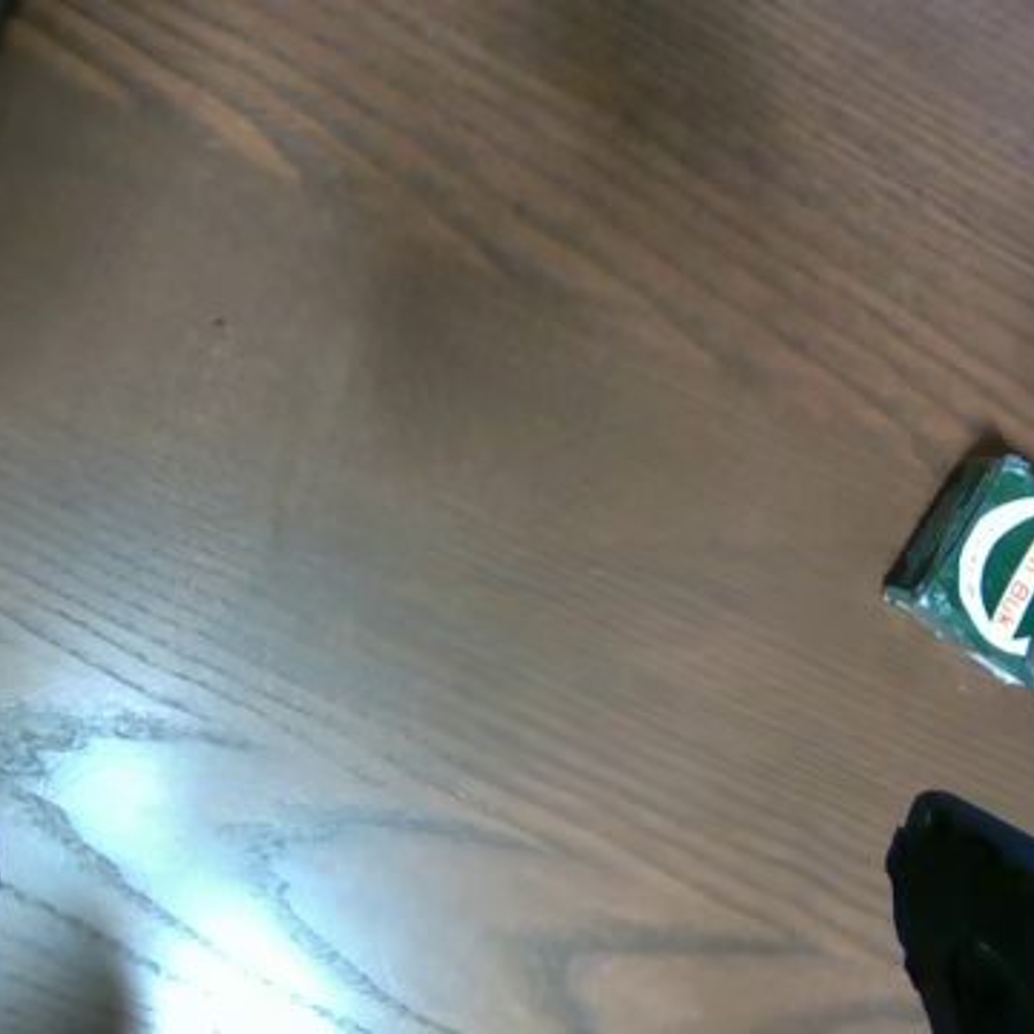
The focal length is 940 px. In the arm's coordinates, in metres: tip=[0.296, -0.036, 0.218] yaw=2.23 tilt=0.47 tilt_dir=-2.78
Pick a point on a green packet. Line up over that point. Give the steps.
Green packet: pixel (1012, 564)
Going straight down, the gripper lands at: (332, 609)
Gap right in the image: about 0.237 m
Gap up in the image: about 0.018 m
Image right, in the arm's axes = (cos(yaw), sin(yaw)) = (cos(2.23), sin(2.23)) = (-0.612, 0.790)
Image up, in the arm's axes = (-sin(yaw), cos(yaw)) = (-0.790, -0.612)
Move = gap right * image right + gap up * image up = 0.237 * (-0.612, 0.790) + 0.018 * (-0.790, -0.612) = (-0.159, 0.176) m
Target = tip + move = (0.296, -0.036) + (-0.159, 0.176) = (0.137, 0.140) m
Length of the move = sqrt((-0.159)^2 + 0.176^2) = 0.237 m
Lined up to begin with (within 0.02 m)? 0.237 >= 0.02, so no
